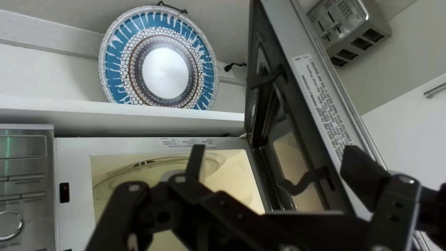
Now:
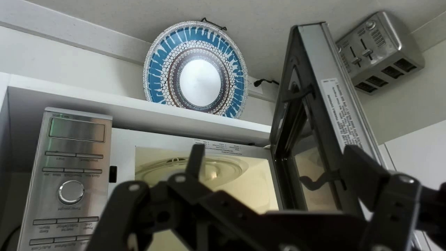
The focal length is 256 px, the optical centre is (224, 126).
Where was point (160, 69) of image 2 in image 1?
[118, 63]
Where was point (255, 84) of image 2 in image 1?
[226, 69]
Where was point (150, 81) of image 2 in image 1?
[108, 76]
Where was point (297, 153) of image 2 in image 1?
[275, 139]
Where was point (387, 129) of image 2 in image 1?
[361, 101]
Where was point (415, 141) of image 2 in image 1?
[389, 111]
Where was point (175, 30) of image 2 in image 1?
[130, 18]
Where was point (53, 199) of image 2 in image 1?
out of view
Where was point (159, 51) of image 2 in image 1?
[114, 42]
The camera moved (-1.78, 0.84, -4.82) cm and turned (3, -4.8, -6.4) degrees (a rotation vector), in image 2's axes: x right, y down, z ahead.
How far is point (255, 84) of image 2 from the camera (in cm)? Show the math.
Match in image 1: (226, 69)
Lens distortion: small
With the camera's turn undone = (226, 69) rotated by (-3, 4.8, 6.4) degrees = (253, 84)
Parallax in x = 253 − 255 = -2 px, too small to triangulate
Depth by eye ≈ 125.2 cm
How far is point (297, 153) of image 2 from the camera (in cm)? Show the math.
Match in image 1: (275, 139)
Lens distortion: small
With the camera's turn undone = (275, 139) rotated by (-3, 4.8, 6.4) degrees = (295, 160)
Parallax in y = 160 − 153 = 7 px, too small to triangulate
Depth by eye ≈ 55.4 cm
